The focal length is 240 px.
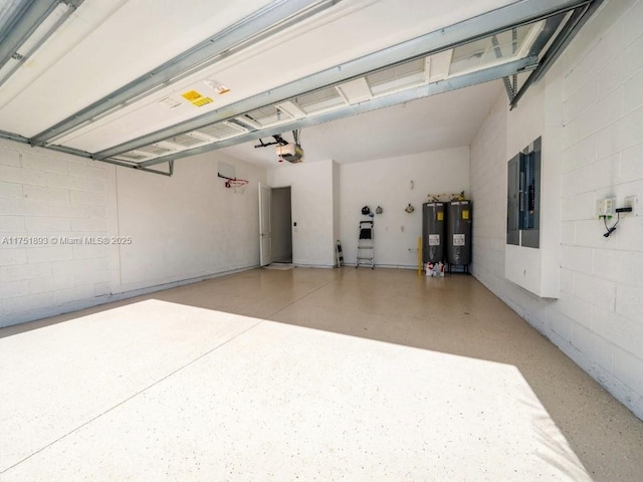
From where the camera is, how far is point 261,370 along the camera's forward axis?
1801 mm

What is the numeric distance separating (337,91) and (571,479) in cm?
294

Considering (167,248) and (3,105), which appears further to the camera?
(167,248)

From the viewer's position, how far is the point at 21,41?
150cm

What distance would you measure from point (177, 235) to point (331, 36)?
14.7 ft

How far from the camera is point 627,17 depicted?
1.39 m

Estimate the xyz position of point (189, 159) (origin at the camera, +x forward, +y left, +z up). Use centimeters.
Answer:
(493, 274, 170)

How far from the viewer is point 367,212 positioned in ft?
21.2

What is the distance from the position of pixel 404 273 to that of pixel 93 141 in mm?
5927

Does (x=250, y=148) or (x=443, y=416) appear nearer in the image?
(x=443, y=416)

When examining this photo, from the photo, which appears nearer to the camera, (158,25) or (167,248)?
(158,25)

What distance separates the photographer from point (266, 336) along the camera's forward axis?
236 centimetres

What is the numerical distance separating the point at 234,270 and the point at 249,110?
4.48 m

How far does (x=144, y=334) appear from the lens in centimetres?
247

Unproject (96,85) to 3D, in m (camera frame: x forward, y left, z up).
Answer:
(2.05, 1.94, 1.34)

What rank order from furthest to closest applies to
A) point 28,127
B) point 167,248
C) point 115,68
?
point 167,248, point 28,127, point 115,68

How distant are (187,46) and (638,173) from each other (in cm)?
291

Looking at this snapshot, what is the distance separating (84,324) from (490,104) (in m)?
6.30

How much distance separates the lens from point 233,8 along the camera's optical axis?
1379 millimetres

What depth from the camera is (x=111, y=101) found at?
222 cm

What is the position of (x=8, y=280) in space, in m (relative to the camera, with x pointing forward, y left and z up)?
(2.87, 3.78, -0.48)

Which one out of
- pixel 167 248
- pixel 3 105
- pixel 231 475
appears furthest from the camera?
pixel 167 248

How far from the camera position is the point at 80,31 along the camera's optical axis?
5.02 ft
